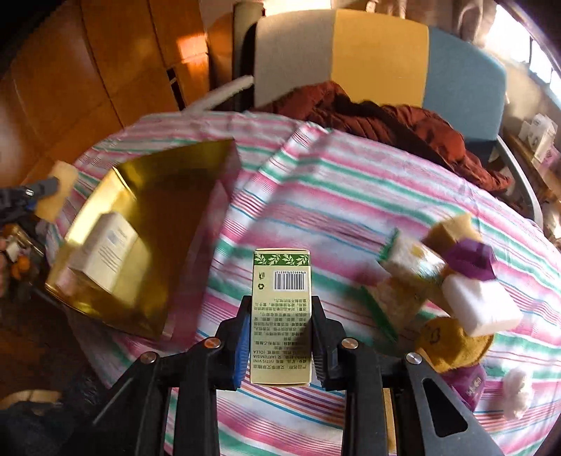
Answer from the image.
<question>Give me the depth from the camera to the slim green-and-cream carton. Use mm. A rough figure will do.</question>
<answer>100 mm</answer>
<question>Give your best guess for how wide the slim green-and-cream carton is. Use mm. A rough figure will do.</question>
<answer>29 mm</answer>
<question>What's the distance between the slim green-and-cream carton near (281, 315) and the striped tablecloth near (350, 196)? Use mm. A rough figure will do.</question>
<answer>215 mm</answer>
